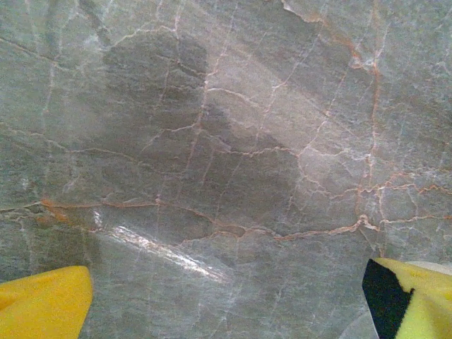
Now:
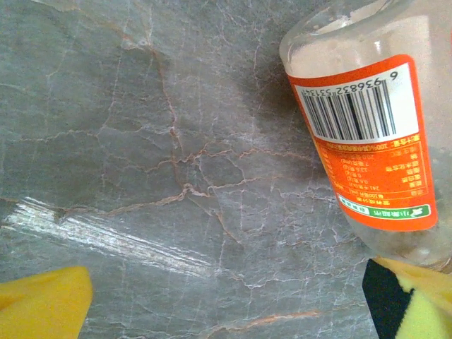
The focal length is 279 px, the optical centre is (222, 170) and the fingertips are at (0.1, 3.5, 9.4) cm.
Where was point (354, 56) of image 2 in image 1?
out of view
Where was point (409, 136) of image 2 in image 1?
out of view
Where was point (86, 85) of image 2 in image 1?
[305, 101]
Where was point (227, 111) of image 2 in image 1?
[422, 143]
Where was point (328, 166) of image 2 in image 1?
out of view
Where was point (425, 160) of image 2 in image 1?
out of view
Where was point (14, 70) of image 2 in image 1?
[245, 79]
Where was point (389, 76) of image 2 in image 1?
out of view
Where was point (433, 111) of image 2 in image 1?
out of view
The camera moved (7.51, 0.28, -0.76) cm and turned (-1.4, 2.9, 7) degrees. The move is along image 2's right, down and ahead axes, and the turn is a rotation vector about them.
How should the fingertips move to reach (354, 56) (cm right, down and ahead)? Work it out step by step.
Same point in image 1: out of view, so can't triangulate
Depth ≈ 7.8 cm
Right of the camera = (x - centre x) × depth / focal length = (354 - 222) × 7.8 / 279 = 3.7 cm
Down from the camera = (y - centre y) × depth / focal length = (56 - 170) × 7.8 / 279 = -3.2 cm
Offset = (right, down, depth) - fingertips = (3.7, -3.2, 7.8) - (0.1, 3.5, 9.4) = (3.6, -6.7, -1.6) cm
Between the fingers? no
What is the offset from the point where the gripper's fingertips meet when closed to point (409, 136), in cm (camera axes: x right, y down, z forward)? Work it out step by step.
Same point in image 1: out of view, so can't triangulate
Depth ≈ 8.7 cm
Right of the camera = (x - centre x) × depth / focal length = (409 - 222) × 8.7 / 279 = 5.8 cm
Down from the camera = (y - centre y) × depth / focal length = (136 - 170) × 8.7 / 279 = -1.1 cm
Offset = (right, down, depth) - fingertips = (5.8, -1.1, 8.7) - (0.1, 3.5, 9.4) = (5.7, -4.6, -0.7) cm
Between the fingers? no
